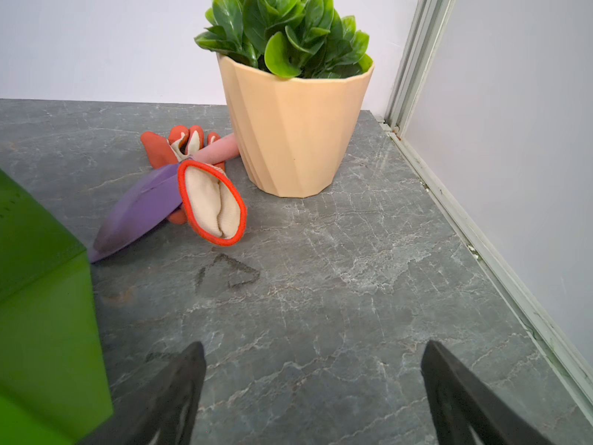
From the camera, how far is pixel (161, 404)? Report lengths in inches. 3.1 inches
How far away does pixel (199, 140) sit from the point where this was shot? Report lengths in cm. 29.9 centimeters
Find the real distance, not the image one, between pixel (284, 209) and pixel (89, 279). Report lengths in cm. 16.2 centimeters
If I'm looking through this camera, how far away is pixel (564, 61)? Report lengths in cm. 21.4 centimeters
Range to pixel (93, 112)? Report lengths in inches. 14.4 inches
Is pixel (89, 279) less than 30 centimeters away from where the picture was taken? yes
